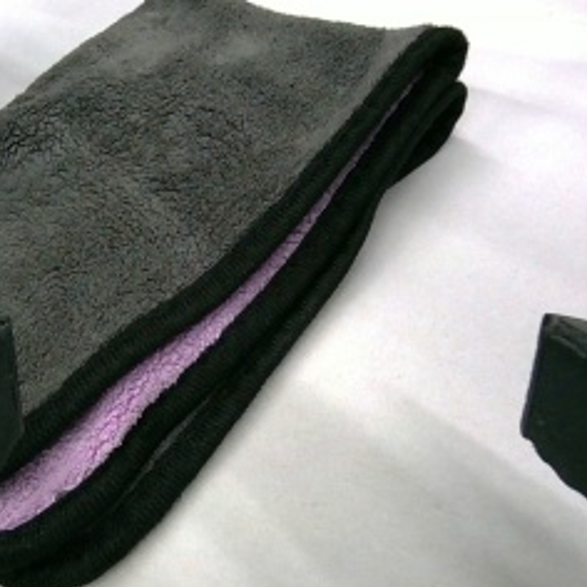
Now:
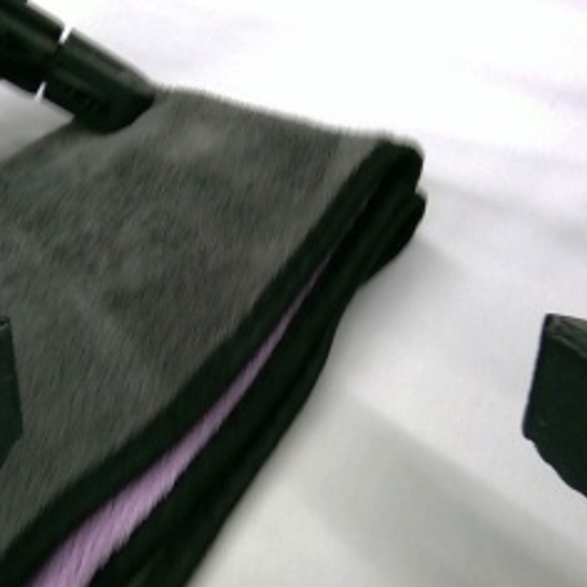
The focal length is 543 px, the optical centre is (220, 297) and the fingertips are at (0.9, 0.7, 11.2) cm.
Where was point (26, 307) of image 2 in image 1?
[74, 193]
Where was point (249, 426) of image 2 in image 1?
[293, 291]
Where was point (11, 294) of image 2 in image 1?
[59, 183]
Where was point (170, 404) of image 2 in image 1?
[216, 267]
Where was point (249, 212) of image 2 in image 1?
[294, 103]
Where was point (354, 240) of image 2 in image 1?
[396, 122]
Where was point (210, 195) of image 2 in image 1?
[254, 92]
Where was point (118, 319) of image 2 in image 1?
[164, 199]
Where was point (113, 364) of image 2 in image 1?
[159, 236]
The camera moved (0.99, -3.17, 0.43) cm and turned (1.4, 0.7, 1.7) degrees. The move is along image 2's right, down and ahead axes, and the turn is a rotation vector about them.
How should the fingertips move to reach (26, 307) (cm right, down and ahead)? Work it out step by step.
Same point in image 1: (74, 193)
Lens distortion: small
Without the rotation = (74, 193) rotated by (-1.4, -0.7, -1.7) degrees = (65, 211)
Shift in y = 211 - 307 = -96 px
Pixels from centre = 211 - 297 = -86 px
Depth = (focal length * move down - pixels from centre * move ahead) / shift = (543 * (-3.17) - (-86) * 0.43) / (-96) = (-1721.31 - (-36.98)) / (-96) = -1684.33 / (-96) = 17.5 cm
Right of the camera = (x - centre x) * depth / focal length = (26 - 220) * 17.5 / 543 = -6.3 cm
Down from the camera = (y - centre y) * depth / focal length = (307 - 297) * 17.5 / 543 = 0.3 cm
Offset = (right, down, depth) - fingertips = (-6.3, 0.3, 17.5) - (0.9, 0.7, 11.2) = (-7.2, -0.4, 6.3) cm
Is that point where the fingertips would close? no
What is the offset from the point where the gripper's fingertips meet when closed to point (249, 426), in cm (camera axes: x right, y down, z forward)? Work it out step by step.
Same point in image 1: (293, 291)
Lens distortion: small
Without the rotation = (293, 291) rotated by (-1.4, -0.7, -1.7) degrees = (286, 302)
Shift in y = 302 - 426 = -124 px
Pixels from centre = 302 - 297 = 5 px
Depth = (focal length * move down - pixels from centre * move ahead) / shift = (543 * (-3.17) - 5 * 0.43) / (-124) = (-1721.31 - 2.15) / (-124) = -1723.46 / (-124) = 13.9 cm
Right of the camera = (x - centre x) * depth / focal length = (249 - 220) * 13.9 / 543 = 0.7 cm
Down from the camera = (y - centre y) * depth / focal length = (426 - 297) * 13.9 / 543 = 3.3 cm
Offset = (right, down, depth) - fingertips = (0.7, 3.3, 13.9) - (0.9, 0.7, 11.2) = (-0.2, 2.6, 2.7) cm
Is that point where the fingertips would close? no
